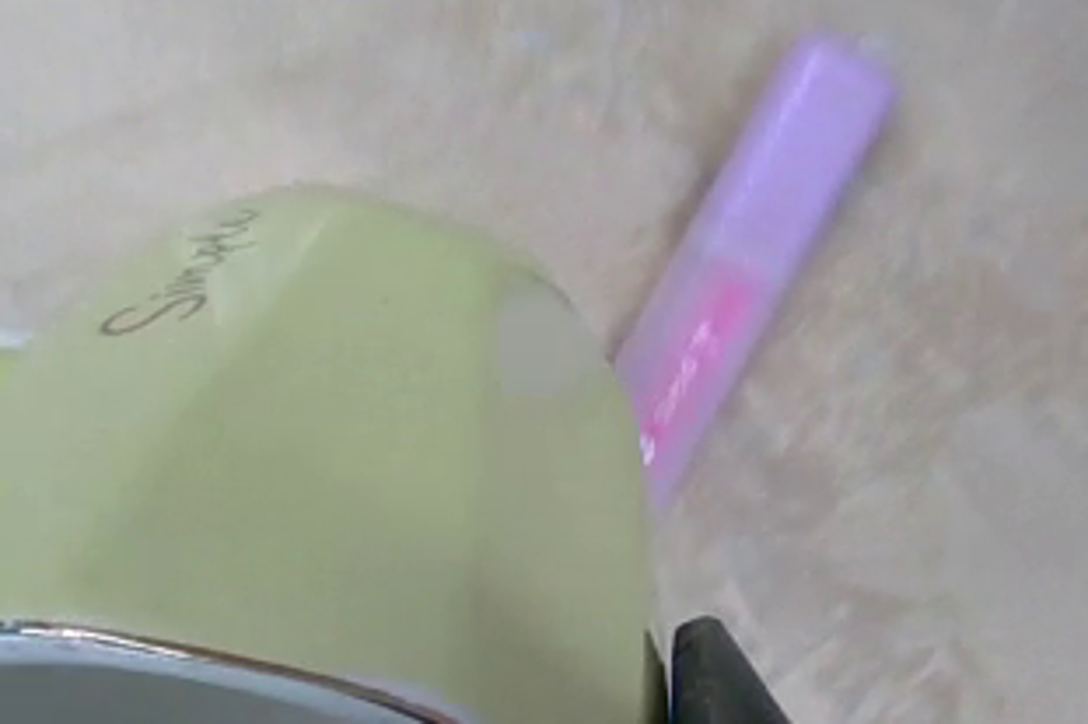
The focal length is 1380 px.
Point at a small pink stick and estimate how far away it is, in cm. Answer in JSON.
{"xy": [750, 271], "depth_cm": 27.0}
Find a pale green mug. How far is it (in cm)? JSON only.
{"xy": [302, 484], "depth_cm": 10.6}
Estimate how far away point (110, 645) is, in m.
0.09
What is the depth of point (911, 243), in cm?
29.0
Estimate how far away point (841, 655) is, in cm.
31.7
